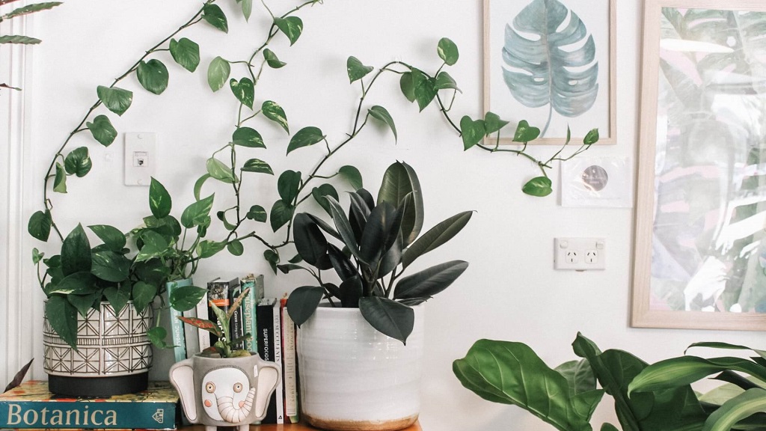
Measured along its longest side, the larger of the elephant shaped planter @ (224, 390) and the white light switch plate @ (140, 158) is the elephant shaped planter.
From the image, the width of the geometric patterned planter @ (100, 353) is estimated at 0.20 m.
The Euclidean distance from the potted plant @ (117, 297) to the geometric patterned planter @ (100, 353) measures 0.11 m.
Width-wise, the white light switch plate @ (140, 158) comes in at 0.07 m.
